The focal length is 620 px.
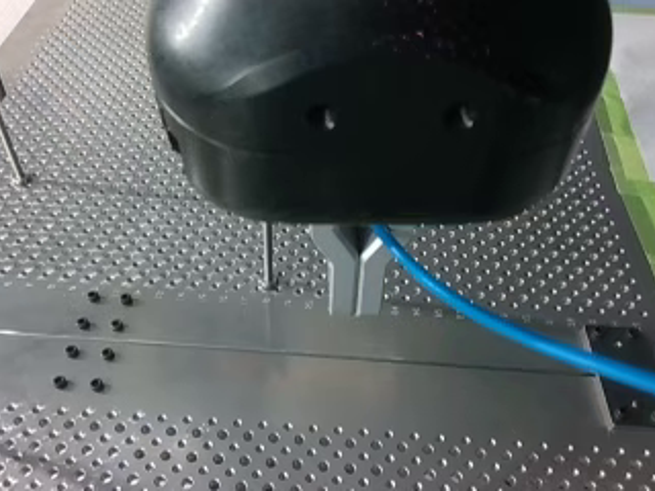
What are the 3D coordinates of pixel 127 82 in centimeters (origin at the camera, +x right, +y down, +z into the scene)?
(-26.2, -21.3, 81.5)

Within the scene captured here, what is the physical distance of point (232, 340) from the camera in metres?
0.542

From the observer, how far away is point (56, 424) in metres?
0.478

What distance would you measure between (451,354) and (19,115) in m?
0.585

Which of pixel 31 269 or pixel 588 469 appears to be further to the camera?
pixel 31 269

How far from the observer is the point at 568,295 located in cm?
59.9

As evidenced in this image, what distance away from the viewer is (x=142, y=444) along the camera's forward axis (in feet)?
1.544

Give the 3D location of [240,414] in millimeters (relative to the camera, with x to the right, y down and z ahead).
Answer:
(-70, 135, 493)

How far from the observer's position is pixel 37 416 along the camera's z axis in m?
0.482

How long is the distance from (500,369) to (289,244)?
0.767 feet

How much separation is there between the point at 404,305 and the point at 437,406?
105 mm

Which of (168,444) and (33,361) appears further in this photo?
(33,361)

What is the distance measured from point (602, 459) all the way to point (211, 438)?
301mm

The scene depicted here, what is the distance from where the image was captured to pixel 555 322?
576mm

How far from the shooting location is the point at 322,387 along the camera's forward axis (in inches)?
20.25

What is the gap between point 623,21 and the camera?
1.004 metres

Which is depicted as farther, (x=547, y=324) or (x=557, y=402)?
(x=547, y=324)
